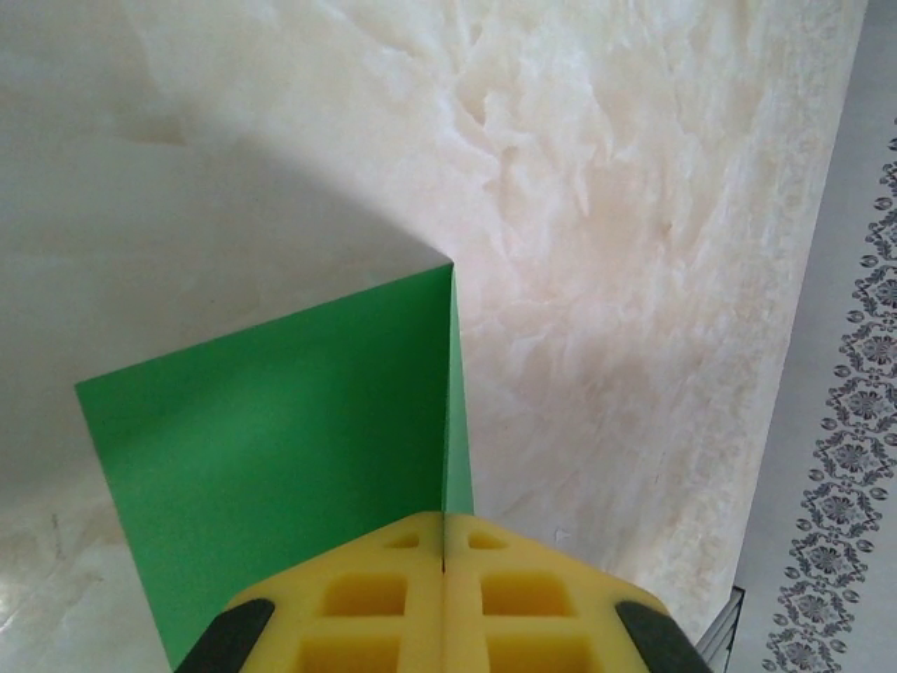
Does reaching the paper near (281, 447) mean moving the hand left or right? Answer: Left
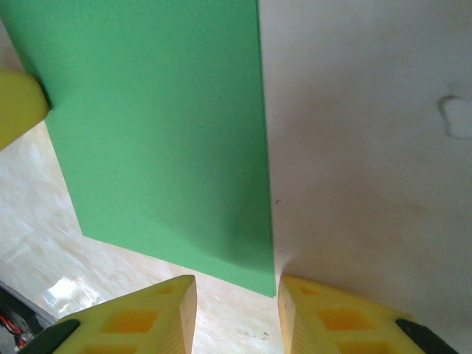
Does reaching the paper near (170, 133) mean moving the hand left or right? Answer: Left
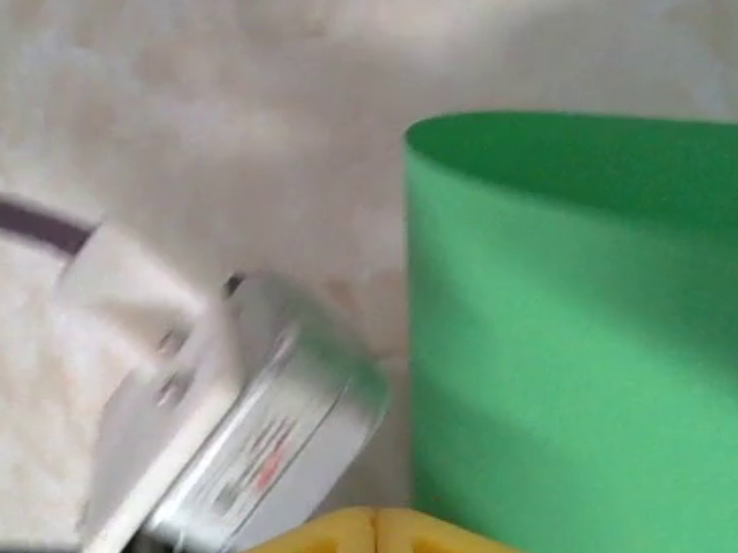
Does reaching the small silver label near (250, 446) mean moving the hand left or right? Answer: Left
